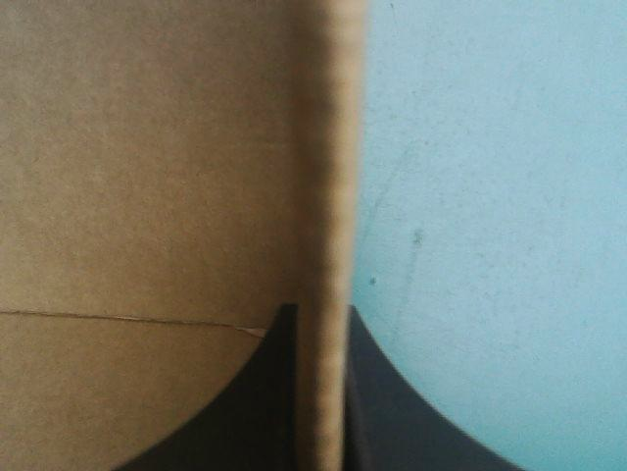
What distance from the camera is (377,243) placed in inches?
11.72

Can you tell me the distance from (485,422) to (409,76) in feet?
0.704

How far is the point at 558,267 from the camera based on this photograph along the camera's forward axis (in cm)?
29.6

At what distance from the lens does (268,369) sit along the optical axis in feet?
0.289

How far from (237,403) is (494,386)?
0.848ft

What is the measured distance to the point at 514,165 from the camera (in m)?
0.300

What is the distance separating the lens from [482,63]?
302 mm

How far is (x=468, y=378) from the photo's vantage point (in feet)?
0.961

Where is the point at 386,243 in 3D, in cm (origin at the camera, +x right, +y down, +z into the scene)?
(4.6, 1.9, 29.8)

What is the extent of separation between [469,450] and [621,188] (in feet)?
0.956

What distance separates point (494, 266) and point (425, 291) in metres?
0.045

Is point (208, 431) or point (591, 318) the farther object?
point (591, 318)

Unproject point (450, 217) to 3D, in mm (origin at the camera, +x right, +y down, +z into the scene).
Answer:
(85, 3, 298)

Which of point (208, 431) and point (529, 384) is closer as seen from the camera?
point (208, 431)

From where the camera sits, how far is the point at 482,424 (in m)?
0.292

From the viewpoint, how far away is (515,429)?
0.291 meters

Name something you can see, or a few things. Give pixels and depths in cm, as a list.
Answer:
- teal-green cover [489, 196]: 29.9 cm
